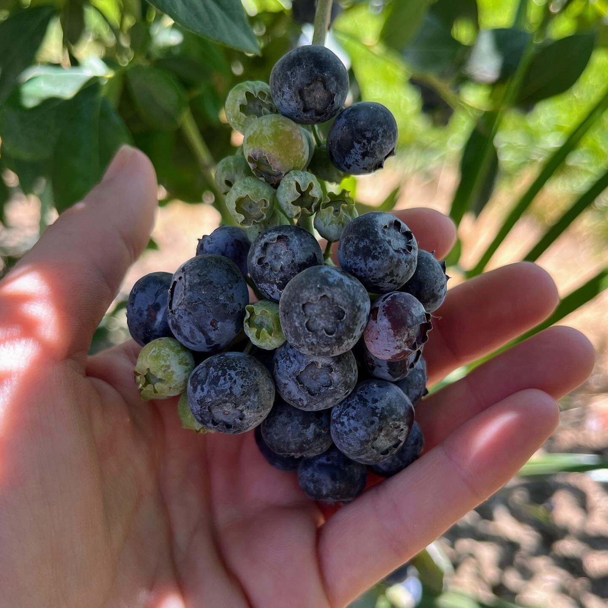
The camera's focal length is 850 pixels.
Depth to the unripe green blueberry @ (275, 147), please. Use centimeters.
15.1 centimeters

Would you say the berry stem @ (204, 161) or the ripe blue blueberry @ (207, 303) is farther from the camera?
The berry stem

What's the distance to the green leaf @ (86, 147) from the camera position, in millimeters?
187 millimeters

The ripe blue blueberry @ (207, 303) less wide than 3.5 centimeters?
Yes

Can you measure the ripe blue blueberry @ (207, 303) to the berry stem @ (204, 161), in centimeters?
6.4 centimeters

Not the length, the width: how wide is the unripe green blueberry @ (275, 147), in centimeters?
1.1 centimeters

